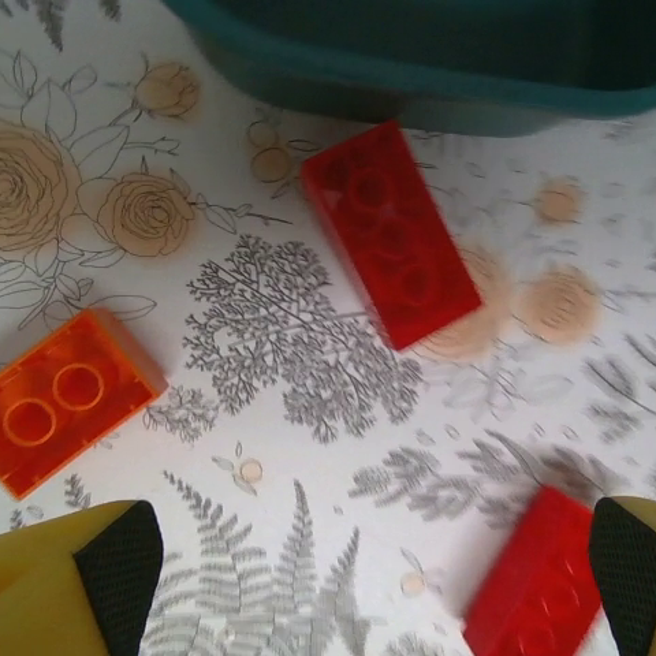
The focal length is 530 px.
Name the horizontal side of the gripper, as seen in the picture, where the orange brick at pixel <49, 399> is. left
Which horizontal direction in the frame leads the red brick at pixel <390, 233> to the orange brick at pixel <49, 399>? left
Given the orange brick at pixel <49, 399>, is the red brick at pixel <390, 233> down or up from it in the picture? up
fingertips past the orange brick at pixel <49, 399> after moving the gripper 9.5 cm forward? Yep
